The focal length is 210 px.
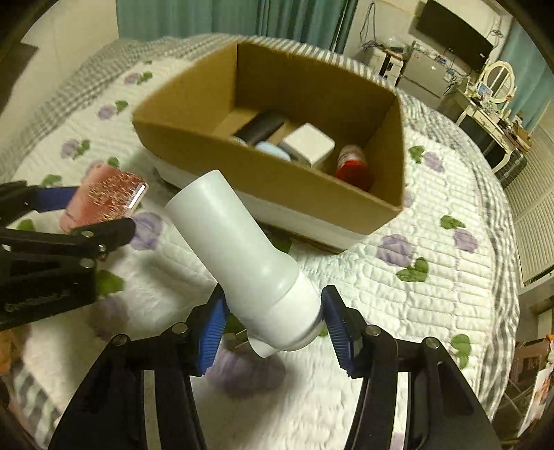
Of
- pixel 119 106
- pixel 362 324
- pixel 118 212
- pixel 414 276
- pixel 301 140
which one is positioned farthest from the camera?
pixel 119 106

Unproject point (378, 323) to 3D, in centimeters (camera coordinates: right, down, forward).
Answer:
(9.5, 8.5, 17.1)

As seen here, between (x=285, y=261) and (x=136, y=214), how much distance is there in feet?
0.570

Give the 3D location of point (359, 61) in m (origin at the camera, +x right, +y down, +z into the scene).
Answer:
(0.797, -1.641, 1.434)

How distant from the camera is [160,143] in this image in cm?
13.5

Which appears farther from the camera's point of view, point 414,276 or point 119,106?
point 119,106

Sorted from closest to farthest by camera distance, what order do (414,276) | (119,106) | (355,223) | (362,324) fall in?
(362,324) → (355,223) → (414,276) → (119,106)

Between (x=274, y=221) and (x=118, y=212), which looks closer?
(x=118, y=212)

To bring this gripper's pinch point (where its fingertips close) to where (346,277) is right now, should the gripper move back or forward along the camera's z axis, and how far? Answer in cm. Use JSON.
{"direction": "forward", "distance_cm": 6.5}

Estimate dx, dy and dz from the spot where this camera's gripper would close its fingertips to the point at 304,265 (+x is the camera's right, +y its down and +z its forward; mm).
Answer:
(25, -6, 65)

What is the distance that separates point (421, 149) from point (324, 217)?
286 millimetres

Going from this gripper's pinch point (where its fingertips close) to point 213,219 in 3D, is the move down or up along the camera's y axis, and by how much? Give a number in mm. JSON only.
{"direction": "up", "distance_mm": 42}

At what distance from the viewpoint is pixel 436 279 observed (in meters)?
0.188

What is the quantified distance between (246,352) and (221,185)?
0.115m

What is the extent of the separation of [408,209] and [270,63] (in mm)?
258

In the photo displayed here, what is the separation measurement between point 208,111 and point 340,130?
0.179 m

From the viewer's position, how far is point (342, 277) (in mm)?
194

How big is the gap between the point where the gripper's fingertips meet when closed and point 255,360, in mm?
58

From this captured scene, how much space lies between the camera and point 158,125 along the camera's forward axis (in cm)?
11.7

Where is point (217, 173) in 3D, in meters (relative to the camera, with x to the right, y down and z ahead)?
(-0.028, -0.028, 0.095)

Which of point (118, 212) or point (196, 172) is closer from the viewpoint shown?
point (118, 212)

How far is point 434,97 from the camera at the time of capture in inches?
45.60

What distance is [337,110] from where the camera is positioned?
0.245m

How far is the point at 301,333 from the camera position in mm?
96

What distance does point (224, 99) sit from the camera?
0.764 feet

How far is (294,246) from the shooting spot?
0.200 m

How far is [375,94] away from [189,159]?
0.226 m
